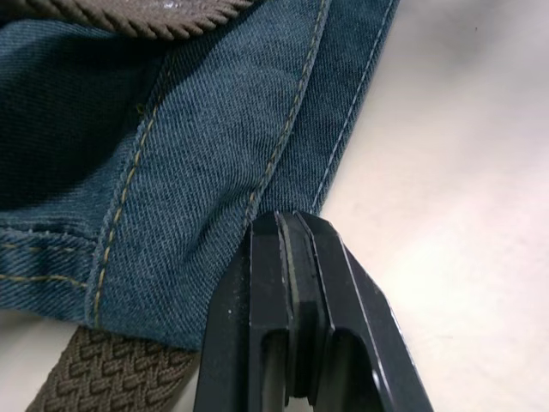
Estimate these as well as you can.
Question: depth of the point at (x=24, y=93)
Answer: 3.4 in

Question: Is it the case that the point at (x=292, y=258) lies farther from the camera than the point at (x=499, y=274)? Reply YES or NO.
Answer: NO

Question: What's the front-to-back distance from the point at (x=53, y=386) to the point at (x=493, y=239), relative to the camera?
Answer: 1.1 in

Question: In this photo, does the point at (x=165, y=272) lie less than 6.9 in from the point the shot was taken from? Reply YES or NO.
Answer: YES

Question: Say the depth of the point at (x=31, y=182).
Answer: 3.3 in

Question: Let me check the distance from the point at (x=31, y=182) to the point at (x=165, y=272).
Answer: 1.7 in

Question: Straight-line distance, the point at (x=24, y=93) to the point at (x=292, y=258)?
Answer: 3.1 in

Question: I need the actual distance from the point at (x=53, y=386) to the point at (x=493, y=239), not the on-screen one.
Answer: 5.0 in

